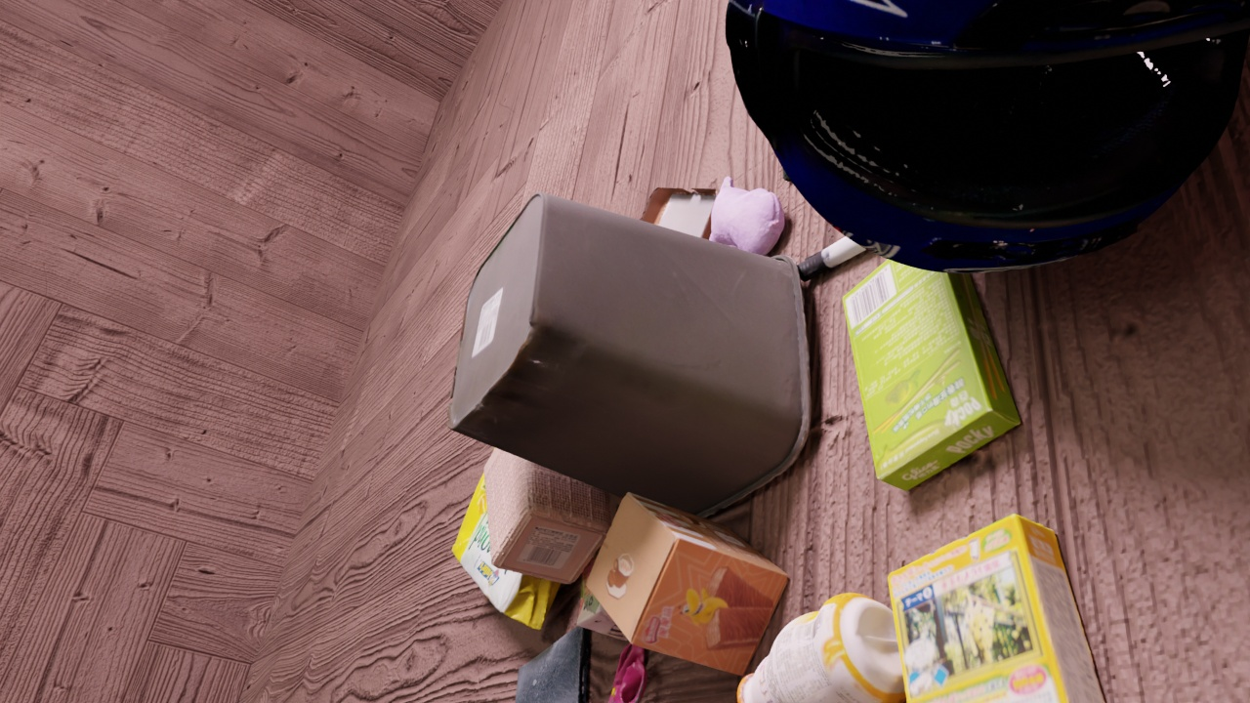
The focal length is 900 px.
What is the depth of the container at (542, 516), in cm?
76.3
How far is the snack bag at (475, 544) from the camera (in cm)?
95.1
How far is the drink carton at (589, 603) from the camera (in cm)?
76.5
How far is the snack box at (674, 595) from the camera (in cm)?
62.8
